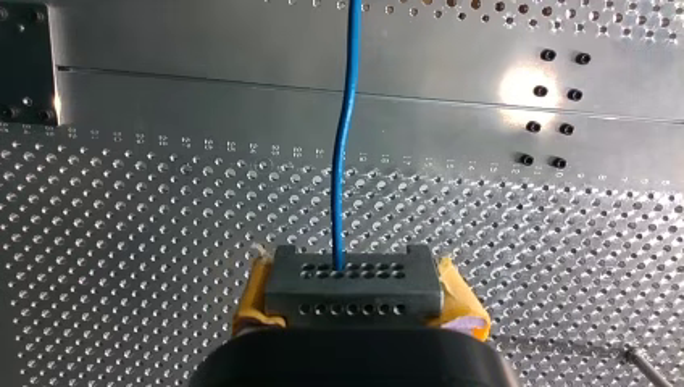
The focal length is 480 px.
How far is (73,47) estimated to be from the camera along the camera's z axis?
0.411 metres

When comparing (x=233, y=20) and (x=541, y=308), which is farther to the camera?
(x=541, y=308)

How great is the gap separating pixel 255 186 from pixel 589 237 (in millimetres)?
320

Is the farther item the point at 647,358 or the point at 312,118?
the point at 647,358

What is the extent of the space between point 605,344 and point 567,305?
0.212ft

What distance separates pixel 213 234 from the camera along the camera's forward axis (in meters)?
0.463

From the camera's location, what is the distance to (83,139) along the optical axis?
435 mm

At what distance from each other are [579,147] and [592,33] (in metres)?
0.097

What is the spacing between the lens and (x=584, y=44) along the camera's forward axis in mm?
411

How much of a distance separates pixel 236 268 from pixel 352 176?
14.6cm

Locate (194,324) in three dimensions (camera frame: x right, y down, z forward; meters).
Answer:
(-0.151, 0.119, 0.492)

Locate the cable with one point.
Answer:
(341, 145)

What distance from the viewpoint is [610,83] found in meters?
0.421

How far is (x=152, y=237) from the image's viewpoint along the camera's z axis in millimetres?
464

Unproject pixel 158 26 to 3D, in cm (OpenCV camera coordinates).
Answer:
(-15.4, -15.0, 40.6)

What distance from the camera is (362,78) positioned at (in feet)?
1.376

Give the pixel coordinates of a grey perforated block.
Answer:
[355, 286]

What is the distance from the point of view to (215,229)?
461 millimetres

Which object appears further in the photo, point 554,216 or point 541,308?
point 541,308
